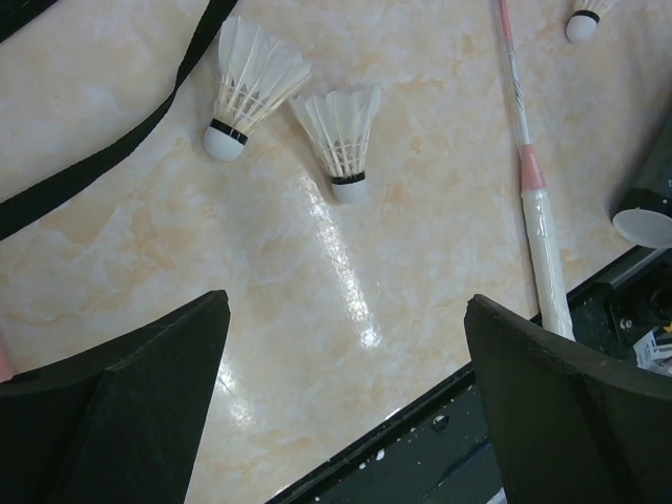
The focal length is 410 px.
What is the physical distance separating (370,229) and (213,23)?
188mm

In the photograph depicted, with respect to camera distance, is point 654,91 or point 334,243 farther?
point 654,91

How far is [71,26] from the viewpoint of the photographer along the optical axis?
24.9cm

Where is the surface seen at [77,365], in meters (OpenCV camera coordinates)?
(-0.054, 0.023, 0.083)

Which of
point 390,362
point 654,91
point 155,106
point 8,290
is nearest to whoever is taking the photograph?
point 8,290

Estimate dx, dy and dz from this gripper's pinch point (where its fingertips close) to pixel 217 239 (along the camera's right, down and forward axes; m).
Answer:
(-0.088, -0.028, 0.141)

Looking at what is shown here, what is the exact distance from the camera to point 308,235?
318mm

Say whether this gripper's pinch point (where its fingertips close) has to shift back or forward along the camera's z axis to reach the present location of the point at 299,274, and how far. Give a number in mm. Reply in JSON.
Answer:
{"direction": "forward", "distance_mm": 167}

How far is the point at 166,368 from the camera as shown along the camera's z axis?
0.102m

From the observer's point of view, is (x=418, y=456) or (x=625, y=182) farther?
(x=625, y=182)

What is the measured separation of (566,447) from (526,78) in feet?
1.365

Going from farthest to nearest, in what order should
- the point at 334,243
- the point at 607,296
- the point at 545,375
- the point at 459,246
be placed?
the point at 607,296
the point at 459,246
the point at 334,243
the point at 545,375

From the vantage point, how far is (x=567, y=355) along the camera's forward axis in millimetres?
89

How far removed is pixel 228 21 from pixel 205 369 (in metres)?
0.213

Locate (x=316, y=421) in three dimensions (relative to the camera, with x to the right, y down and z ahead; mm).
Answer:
(-20, 135, 326)

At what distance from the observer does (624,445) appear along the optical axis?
64mm

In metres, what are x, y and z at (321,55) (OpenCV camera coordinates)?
(-0.015, -0.153, 0.317)

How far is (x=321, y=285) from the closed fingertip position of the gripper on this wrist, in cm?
17.6

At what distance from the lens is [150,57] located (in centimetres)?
26.7

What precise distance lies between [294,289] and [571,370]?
248 millimetres

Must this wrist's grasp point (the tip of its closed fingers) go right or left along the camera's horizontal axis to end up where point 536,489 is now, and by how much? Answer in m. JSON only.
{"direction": "right", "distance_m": 0.044}

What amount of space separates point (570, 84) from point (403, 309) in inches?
12.18

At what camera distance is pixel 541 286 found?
0.409 meters

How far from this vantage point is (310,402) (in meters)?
0.324

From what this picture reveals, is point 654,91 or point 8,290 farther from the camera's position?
point 654,91

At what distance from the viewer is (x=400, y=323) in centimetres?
35.6

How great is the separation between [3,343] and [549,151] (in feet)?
1.588
